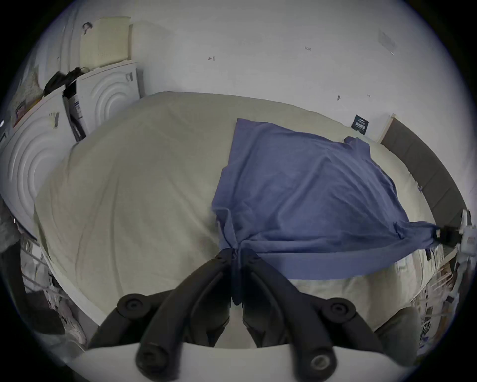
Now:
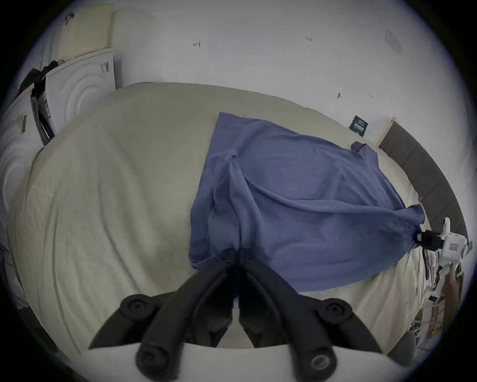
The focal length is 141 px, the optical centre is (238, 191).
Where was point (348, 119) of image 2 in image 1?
[349, 119]
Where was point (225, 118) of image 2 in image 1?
[242, 122]
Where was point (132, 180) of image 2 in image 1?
[185, 158]
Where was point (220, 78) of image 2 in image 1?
[233, 88]
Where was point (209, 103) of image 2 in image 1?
[228, 111]
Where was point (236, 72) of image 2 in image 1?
[247, 82]
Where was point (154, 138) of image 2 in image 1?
[194, 135]
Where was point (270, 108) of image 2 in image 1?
[276, 114]
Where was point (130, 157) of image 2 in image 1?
[179, 146]
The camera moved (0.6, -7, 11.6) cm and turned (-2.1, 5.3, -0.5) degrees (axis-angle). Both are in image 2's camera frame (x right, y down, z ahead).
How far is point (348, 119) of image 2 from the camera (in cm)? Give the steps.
In image 1: (349, 119)
Lens distortion: too large to triangulate
Estimated depth: about 76.5 cm
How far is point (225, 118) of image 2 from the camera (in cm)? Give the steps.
In image 1: (242, 122)
Lens distortion: too large to triangulate
Estimated depth: about 29.9 cm
